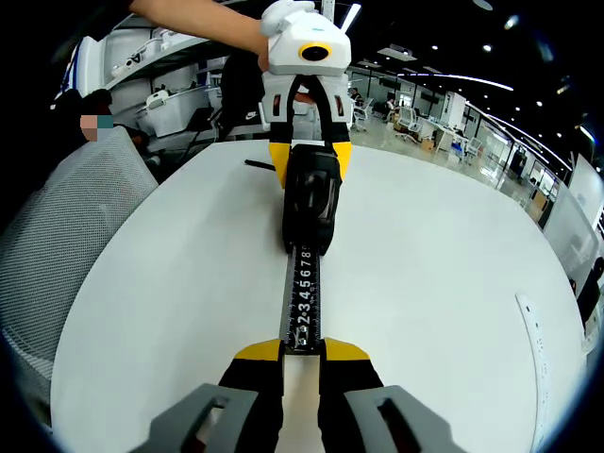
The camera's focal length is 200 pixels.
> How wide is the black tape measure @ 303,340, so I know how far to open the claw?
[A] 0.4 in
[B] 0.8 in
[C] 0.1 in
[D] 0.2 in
B
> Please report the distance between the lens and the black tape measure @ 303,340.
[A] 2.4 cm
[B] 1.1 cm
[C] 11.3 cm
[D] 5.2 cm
C
